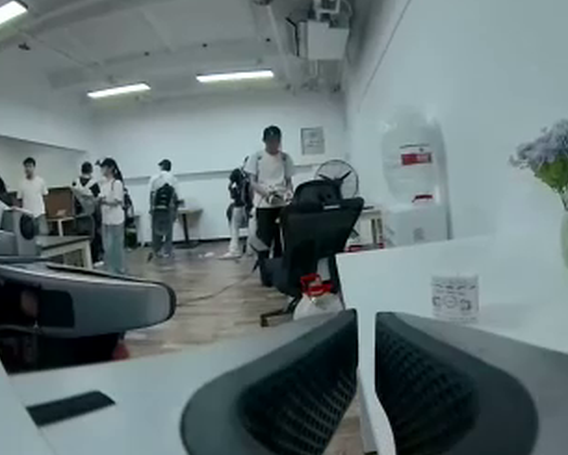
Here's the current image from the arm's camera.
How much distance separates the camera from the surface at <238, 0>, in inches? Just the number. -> 129.0
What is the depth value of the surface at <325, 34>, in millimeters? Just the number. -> 3098
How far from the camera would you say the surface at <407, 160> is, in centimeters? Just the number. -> 133.0
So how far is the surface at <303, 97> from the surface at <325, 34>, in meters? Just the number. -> 2.455
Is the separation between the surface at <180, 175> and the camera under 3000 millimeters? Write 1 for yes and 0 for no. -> 0
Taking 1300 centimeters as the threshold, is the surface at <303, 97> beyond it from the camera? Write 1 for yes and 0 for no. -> 0
